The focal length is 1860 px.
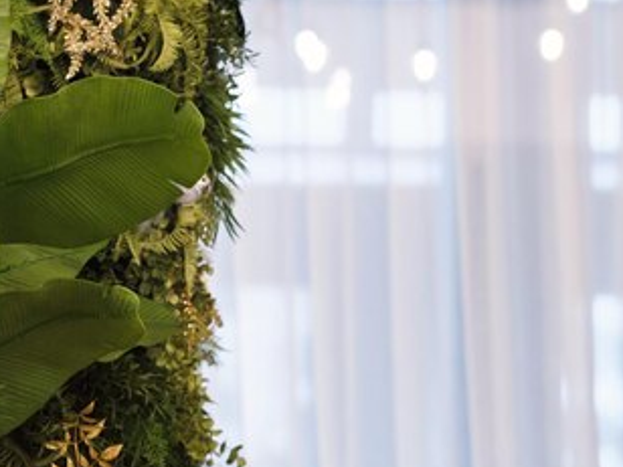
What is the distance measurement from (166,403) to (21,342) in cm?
54

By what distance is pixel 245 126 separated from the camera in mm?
5814

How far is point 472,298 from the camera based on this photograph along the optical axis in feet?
19.1

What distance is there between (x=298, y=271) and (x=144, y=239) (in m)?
2.11

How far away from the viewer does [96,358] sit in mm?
3360

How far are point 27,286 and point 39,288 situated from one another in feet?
0.22

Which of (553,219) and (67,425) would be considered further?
(553,219)

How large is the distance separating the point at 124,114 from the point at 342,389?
2721 mm

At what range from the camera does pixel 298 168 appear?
229 inches

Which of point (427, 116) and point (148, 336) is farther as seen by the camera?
point (427, 116)

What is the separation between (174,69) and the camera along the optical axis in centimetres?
377

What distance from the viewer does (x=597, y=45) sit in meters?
5.93

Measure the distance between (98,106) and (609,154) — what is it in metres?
3.03

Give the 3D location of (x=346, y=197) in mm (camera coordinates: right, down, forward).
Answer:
(110, -113, 5822)

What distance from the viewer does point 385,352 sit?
19.1ft

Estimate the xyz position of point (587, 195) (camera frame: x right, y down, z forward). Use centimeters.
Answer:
(86, -12, 588)

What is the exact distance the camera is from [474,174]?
5856mm

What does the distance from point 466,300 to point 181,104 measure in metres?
2.40

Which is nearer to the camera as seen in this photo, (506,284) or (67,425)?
(67,425)

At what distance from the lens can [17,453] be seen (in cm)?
361

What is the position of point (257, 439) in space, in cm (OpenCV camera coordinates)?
(-17, 64, 575)
